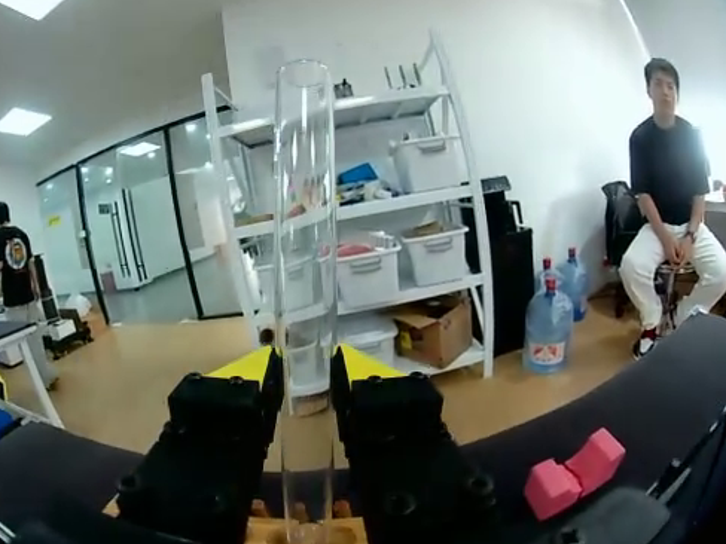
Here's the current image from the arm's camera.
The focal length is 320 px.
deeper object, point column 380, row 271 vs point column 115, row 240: point column 115, row 240
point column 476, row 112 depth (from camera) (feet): 6
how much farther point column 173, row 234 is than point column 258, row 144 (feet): 5
